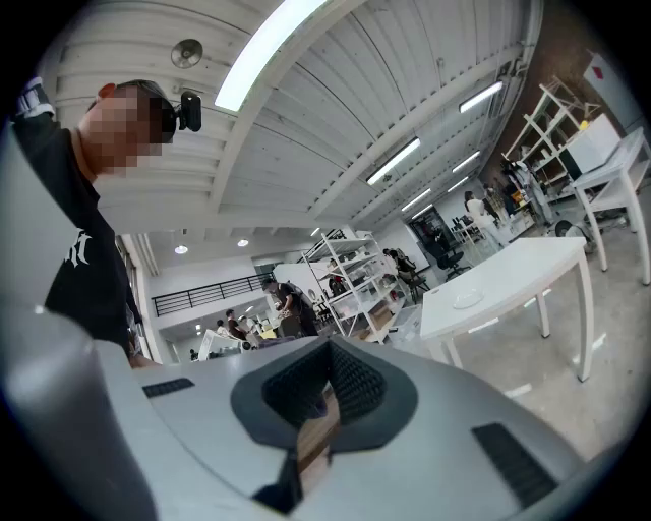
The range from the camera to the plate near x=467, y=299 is 0.585m.
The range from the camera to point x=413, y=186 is 4.923m.
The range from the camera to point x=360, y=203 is 4.395m.
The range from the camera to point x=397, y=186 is 4.162m.
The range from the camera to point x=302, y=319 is 3.205m.
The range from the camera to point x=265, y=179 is 2.130m.
